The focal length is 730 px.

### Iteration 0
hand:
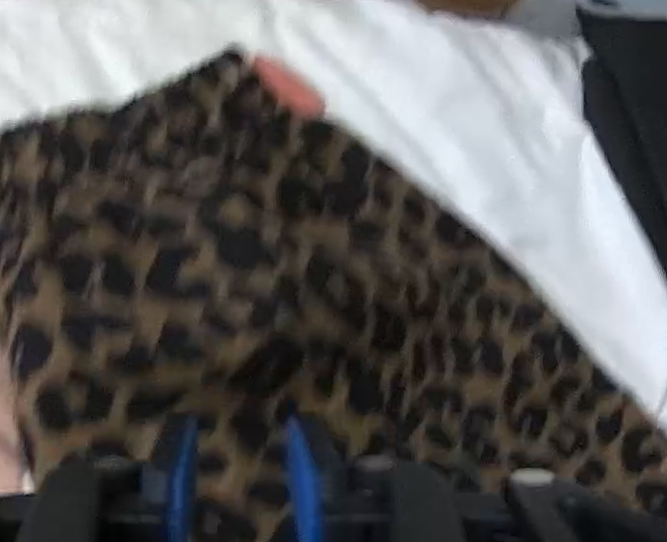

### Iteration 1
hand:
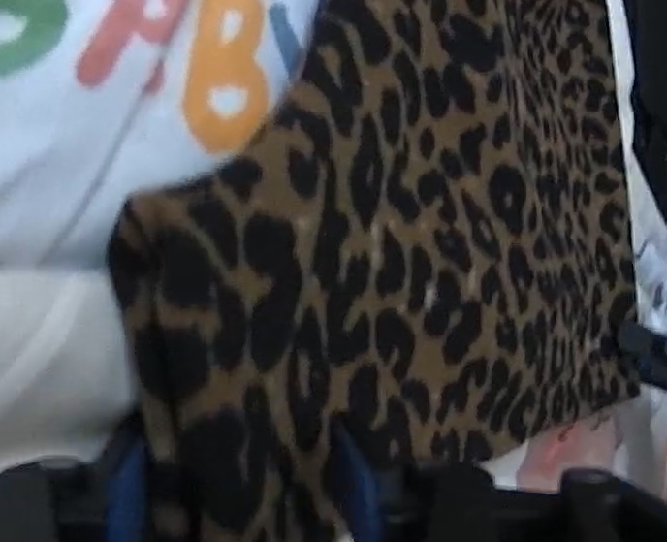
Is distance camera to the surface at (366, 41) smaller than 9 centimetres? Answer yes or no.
No.

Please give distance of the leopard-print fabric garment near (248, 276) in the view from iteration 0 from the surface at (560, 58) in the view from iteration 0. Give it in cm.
My estimate is 33.4 centimetres.

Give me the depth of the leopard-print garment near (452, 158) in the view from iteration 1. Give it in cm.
About 24.6 centimetres from the camera.

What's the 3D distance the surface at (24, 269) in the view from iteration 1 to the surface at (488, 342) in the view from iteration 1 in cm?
It comes to 17.8 centimetres.

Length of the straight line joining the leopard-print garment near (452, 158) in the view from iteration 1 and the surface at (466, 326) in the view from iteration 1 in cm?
~5.8 centimetres

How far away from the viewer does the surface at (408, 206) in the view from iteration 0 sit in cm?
33.1 centimetres, roughly.

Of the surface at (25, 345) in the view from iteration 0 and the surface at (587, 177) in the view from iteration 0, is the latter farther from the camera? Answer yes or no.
Yes.

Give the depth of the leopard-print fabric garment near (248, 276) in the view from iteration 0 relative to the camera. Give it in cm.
Maybe 24.6 centimetres.

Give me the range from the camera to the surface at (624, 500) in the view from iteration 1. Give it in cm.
8.9 centimetres or so.

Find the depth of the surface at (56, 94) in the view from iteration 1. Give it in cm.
12.9 centimetres from the camera.

